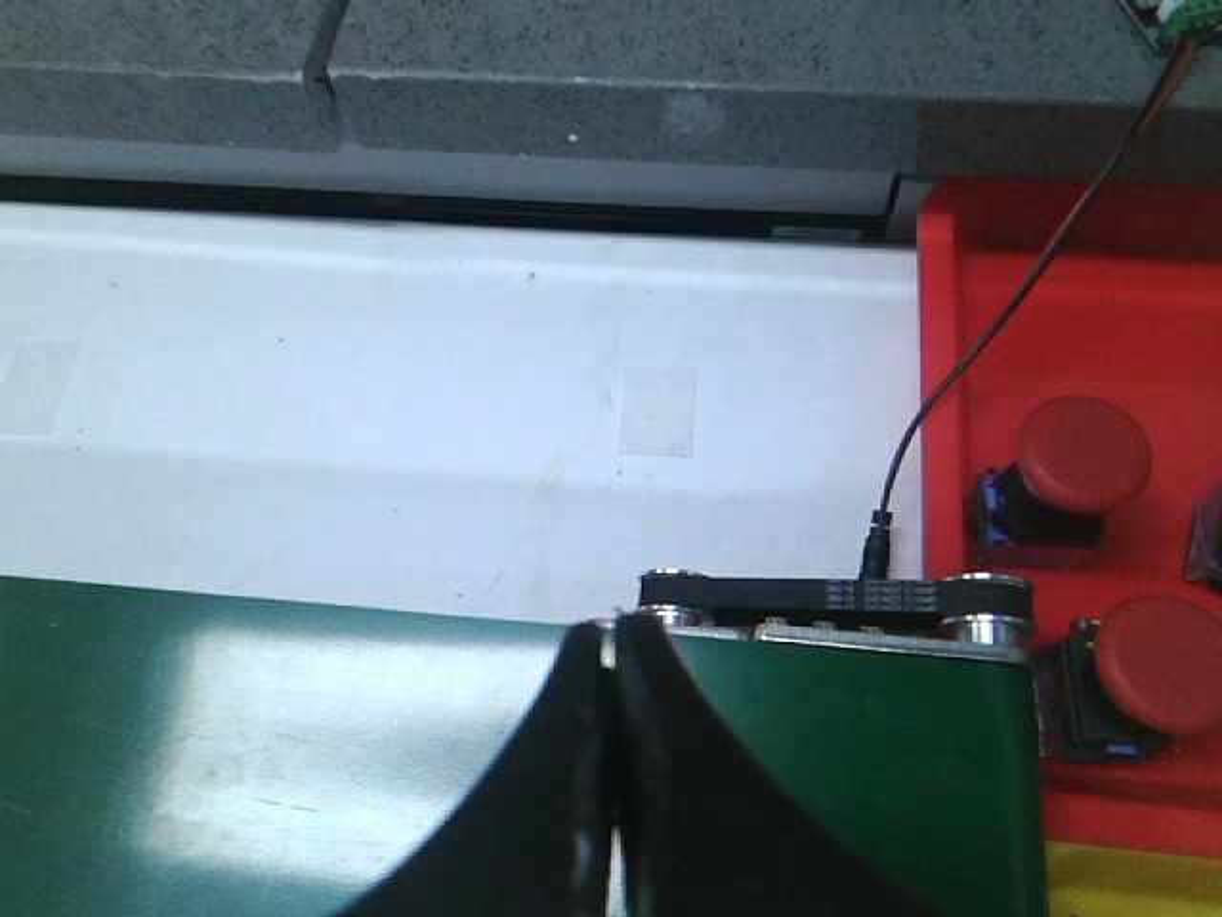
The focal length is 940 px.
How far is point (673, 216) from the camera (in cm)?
42.5
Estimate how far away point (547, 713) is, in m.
0.089
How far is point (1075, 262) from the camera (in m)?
0.393
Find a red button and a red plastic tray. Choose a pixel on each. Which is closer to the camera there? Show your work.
Red button: pixel (1159, 640), depth ≈ 25.4 cm
Red plastic tray: pixel (1121, 319), depth ≈ 38.0 cm
Depths: 25.4 < 38.0
Closer to the camera: red button
